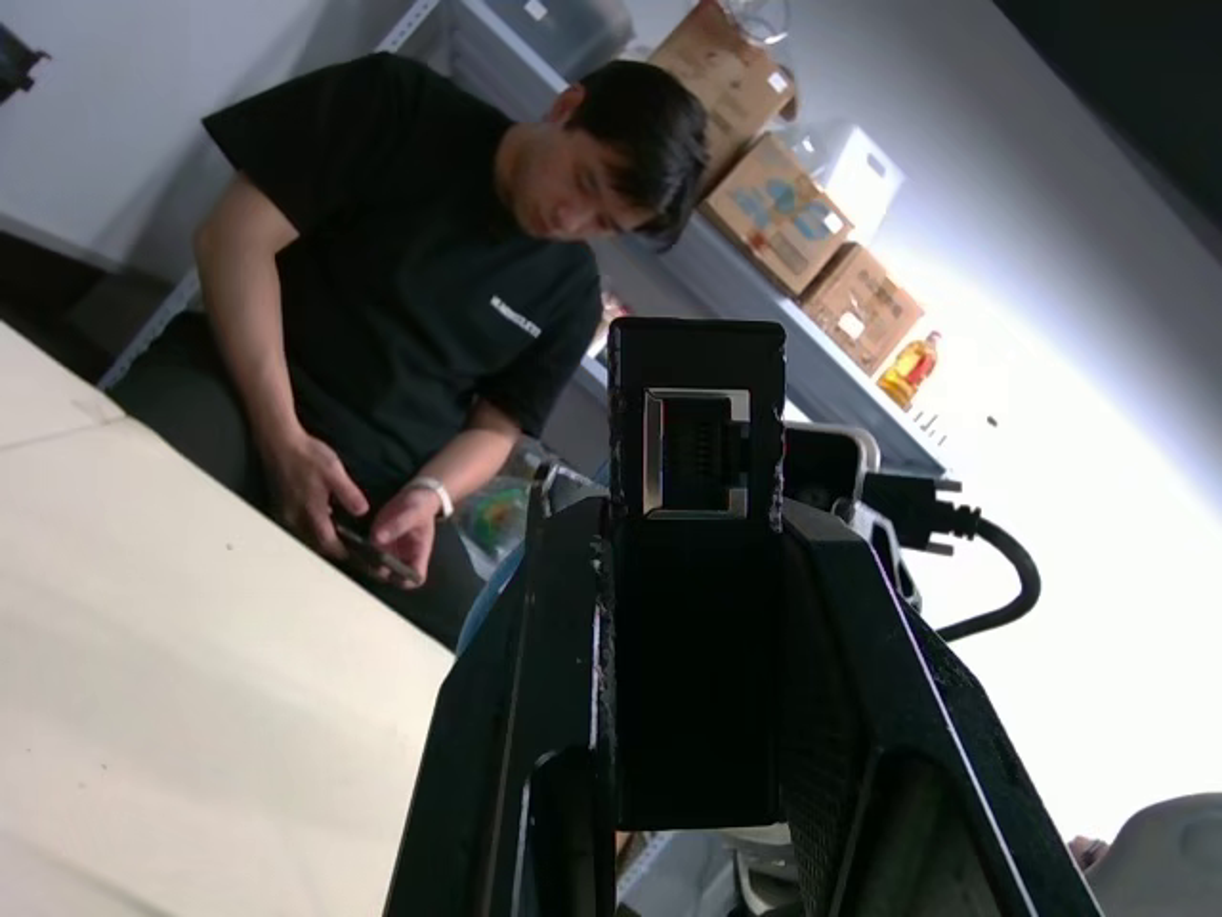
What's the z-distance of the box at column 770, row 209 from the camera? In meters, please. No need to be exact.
Roughly 1.44 meters.
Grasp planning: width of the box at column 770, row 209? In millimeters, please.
Roughly 253 millimeters.
